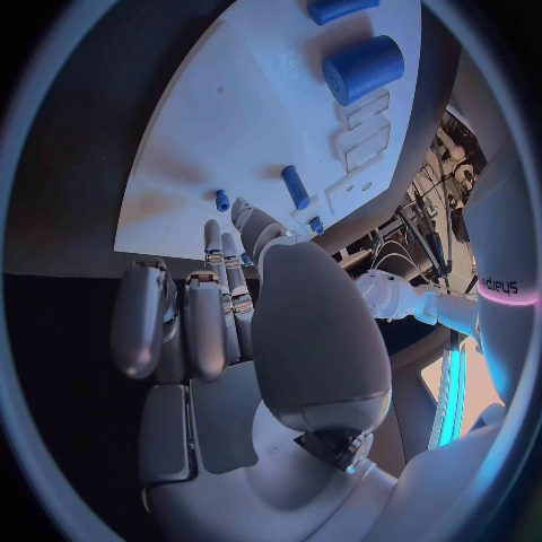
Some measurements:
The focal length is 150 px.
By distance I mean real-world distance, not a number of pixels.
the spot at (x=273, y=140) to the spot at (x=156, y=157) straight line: 103 millimeters
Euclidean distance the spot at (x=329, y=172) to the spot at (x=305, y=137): 77 millimeters
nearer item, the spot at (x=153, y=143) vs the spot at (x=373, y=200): The spot at (x=153, y=143)
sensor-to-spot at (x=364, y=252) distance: 1498 millimeters
